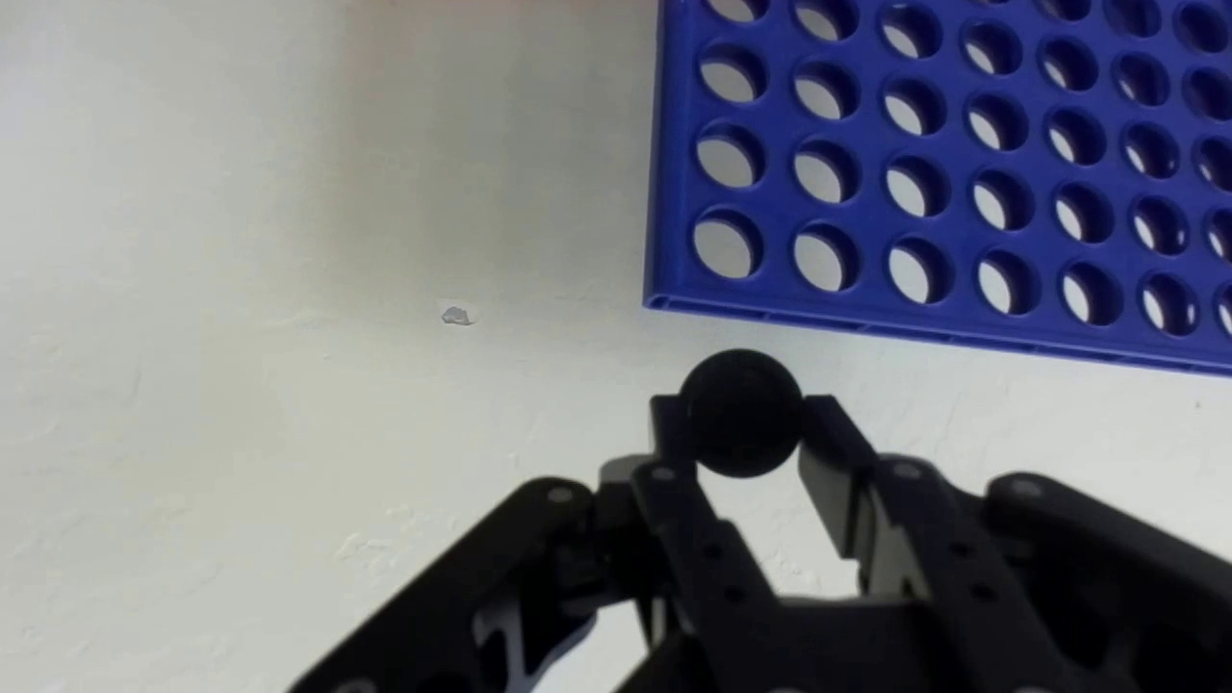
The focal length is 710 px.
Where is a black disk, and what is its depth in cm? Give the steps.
Location: (740, 409)
Endpoints: (729, 350), (760, 475)
Size in pixels = √((760 − 729)² + (475 − 350)²) = 129 px
Physical size ≈ 3.0 cm
Depth = focal length × physical size / size in pixels = 710 × 3.0 / 129 = 16.5 cm
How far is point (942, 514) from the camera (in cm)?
10.6
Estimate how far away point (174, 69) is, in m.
0.31
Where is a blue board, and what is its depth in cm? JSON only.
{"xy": [866, 173], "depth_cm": 23.4}
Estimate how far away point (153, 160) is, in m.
0.30
